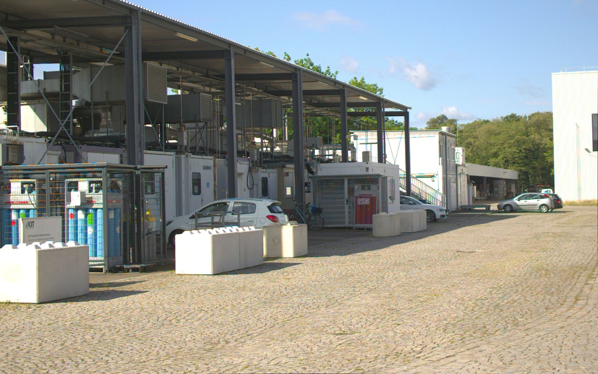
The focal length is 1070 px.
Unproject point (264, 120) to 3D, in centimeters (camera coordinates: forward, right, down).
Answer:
(4682, -142, -273)

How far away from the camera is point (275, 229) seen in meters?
26.9

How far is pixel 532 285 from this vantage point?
1868 centimetres

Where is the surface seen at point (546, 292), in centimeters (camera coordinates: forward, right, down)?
(1725, 403, 175)

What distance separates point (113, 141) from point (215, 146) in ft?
24.3

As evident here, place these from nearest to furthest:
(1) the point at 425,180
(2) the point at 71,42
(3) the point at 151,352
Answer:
1. (3) the point at 151,352
2. (2) the point at 71,42
3. (1) the point at 425,180

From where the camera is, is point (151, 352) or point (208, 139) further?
point (208, 139)

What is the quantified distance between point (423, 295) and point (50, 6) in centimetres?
1708

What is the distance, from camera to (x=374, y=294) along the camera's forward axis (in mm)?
17726

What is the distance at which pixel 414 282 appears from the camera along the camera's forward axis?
20.0 m

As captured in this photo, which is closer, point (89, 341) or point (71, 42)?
point (89, 341)

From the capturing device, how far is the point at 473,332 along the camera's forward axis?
12460mm

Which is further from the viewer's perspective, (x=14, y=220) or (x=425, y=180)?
(x=425, y=180)

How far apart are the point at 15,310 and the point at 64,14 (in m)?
18.0

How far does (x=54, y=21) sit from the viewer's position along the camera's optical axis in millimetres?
30924

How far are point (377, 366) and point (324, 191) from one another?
35.3 metres

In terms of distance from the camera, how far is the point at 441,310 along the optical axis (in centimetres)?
1521

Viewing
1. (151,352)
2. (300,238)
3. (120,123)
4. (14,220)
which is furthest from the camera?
(120,123)

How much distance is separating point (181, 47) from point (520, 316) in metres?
26.7

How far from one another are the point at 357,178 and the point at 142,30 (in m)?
16.6

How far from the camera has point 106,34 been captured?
35645mm

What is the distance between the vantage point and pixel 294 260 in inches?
1012

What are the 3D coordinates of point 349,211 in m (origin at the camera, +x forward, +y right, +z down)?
(45.99, 2.28, 1.22)
